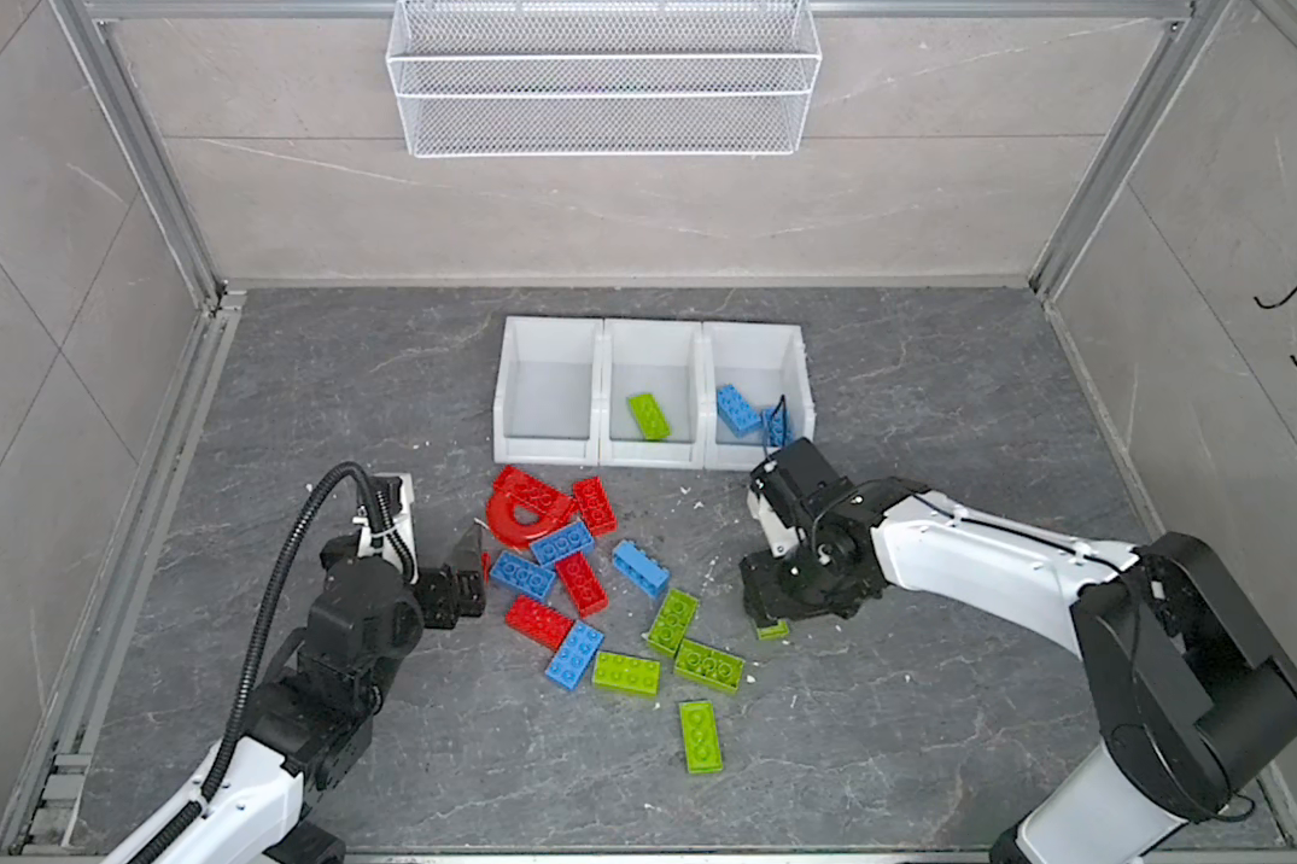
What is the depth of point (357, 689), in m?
0.631
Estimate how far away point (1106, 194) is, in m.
1.121
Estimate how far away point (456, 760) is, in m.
0.835
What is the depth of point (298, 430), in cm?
108.1
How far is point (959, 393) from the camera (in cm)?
111.8
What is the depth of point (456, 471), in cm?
104.4
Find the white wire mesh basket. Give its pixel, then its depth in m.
(742, 86), 0.898 m
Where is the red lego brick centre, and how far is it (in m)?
(573, 570), 0.936 m
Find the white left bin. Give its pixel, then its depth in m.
(547, 408), 1.088 m
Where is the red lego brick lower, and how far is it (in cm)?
(539, 622), 90.1 cm
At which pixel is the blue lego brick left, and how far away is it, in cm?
(523, 577), 93.3 cm
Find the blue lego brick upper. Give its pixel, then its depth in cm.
(571, 540), 95.8 cm
